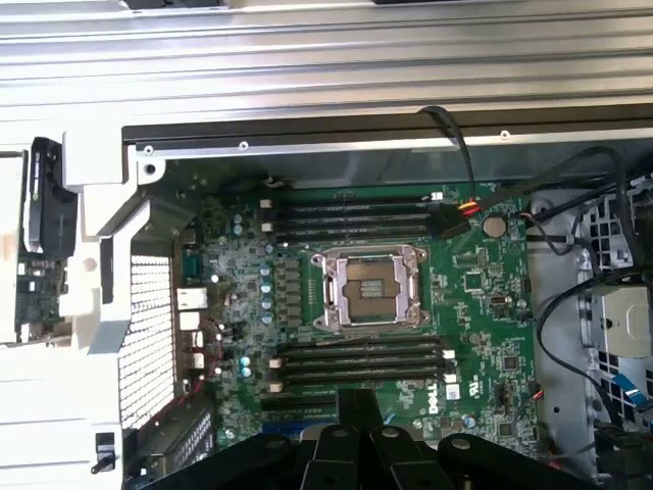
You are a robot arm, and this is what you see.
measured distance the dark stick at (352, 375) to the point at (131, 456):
19 centimeters
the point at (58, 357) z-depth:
37 centimeters
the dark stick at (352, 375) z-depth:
35 centimeters
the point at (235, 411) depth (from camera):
35 centimeters
